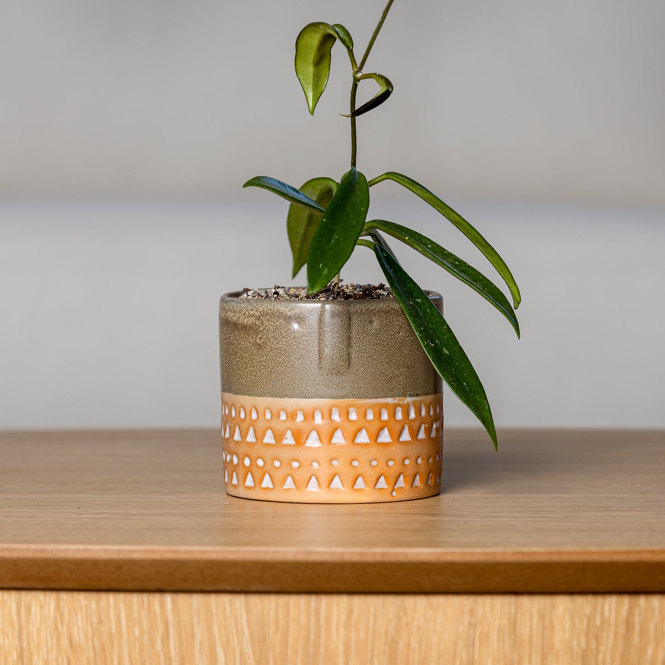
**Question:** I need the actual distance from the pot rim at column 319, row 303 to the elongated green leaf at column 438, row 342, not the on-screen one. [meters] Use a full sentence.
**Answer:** The segment joining the pot rim at column 319, row 303 and the elongated green leaf at column 438, row 342 has a length of 0.07 m.

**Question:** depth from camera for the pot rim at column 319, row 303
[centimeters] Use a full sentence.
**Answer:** The pot rim at column 319, row 303 sits 63 cm from the camera.

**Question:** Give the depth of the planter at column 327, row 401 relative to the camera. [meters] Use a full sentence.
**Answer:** The z-distance from the camera to the planter at column 327, row 401 is 0.63 m.

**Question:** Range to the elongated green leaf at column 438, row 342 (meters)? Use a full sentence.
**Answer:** The z-distance from the camera to the elongated green leaf at column 438, row 342 is 0.62 m.

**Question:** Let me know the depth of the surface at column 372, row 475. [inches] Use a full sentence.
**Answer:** The camera is separated from the surface at column 372, row 475 by 25 in.

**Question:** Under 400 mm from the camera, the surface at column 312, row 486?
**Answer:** no

